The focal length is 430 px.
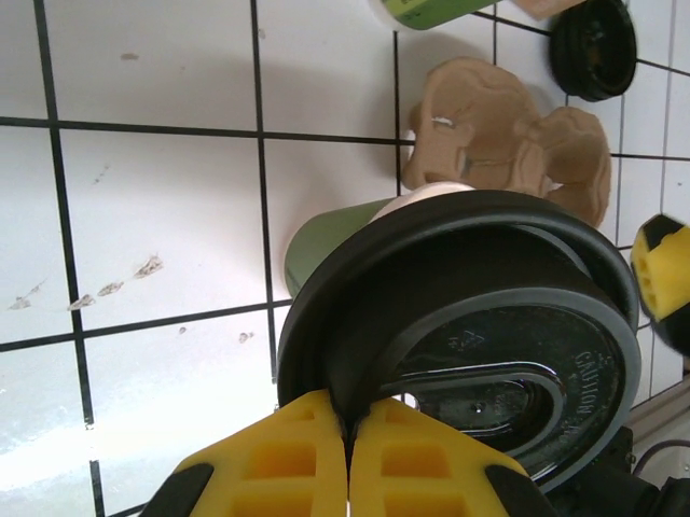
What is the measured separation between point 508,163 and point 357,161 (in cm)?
11.0

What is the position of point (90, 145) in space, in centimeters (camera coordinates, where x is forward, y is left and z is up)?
(20.1, 12.0, 5.5)

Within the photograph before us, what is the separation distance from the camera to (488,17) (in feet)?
1.078

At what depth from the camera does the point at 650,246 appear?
25.0 centimetres

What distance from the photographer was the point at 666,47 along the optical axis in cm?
47.8

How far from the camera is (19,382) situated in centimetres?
19.6

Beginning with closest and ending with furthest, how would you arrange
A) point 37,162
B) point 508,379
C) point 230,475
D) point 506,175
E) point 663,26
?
point 230,475 < point 508,379 < point 37,162 < point 506,175 < point 663,26

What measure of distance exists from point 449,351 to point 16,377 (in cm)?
20.6

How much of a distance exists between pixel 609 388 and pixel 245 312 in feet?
0.635

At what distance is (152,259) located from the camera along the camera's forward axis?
0.221 m

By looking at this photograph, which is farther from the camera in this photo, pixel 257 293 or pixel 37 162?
pixel 257 293

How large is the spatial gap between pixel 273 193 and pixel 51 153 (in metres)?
0.110

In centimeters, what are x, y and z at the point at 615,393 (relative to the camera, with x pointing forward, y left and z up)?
(9.6, -6.2, -3.0)

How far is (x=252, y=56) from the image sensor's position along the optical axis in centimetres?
23.7

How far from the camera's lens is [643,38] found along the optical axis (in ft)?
1.475

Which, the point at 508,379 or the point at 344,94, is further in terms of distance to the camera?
the point at 344,94

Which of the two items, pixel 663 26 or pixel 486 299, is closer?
pixel 486 299

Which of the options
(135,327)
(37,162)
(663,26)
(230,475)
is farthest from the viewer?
(663,26)

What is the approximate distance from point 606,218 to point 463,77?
28.1 centimetres

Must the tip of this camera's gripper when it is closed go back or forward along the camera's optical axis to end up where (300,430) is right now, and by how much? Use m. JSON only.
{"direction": "back", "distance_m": 0.019}

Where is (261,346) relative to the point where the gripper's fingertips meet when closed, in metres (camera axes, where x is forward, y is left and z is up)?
(0.163, 0.050, -0.017)

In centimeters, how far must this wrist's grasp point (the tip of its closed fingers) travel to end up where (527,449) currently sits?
4.6

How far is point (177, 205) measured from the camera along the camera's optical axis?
225mm

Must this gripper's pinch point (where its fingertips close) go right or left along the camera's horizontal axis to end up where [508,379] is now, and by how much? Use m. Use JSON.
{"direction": "right", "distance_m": 0.034}

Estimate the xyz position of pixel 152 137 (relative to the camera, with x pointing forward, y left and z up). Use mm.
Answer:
(215, 97, 63)

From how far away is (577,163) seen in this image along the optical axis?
0.363 m

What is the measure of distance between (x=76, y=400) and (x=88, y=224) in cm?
8.7
